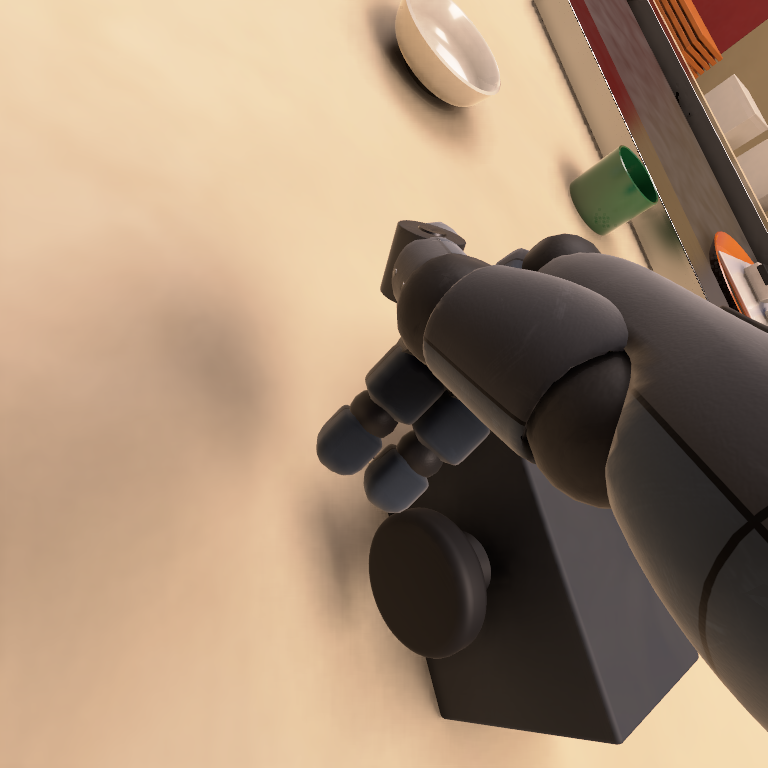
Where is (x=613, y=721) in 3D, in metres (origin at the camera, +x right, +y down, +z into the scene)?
(0.070, 0.103, 0.158)

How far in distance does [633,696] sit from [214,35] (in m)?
0.354

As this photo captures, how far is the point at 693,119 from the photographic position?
3.457ft

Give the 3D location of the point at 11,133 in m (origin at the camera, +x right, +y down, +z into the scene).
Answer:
(-0.137, -0.092, 0.190)

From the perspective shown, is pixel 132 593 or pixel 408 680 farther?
pixel 408 680

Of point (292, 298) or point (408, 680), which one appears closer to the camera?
point (408, 680)

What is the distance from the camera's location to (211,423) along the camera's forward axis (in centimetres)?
19.7

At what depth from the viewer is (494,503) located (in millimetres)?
188

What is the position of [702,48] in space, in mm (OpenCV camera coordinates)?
(947, -998, 1533)

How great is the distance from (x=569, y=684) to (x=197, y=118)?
0.283 meters

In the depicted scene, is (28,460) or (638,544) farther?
(28,460)

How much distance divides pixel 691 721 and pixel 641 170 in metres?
0.474

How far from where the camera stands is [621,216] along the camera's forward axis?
500mm

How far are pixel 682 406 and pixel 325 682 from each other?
0.178 metres

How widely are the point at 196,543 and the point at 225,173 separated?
0.171 metres

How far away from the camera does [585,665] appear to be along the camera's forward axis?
16.3cm

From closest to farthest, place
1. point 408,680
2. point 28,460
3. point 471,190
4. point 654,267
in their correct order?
point 28,460 < point 408,680 < point 471,190 < point 654,267

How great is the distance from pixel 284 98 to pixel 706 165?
3.351 ft

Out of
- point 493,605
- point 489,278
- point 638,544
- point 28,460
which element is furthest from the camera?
point 493,605

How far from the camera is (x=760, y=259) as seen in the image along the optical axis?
0.977m

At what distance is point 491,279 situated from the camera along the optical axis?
0.088 metres

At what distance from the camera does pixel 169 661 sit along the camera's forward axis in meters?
0.161

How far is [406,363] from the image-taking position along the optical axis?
0.451 ft
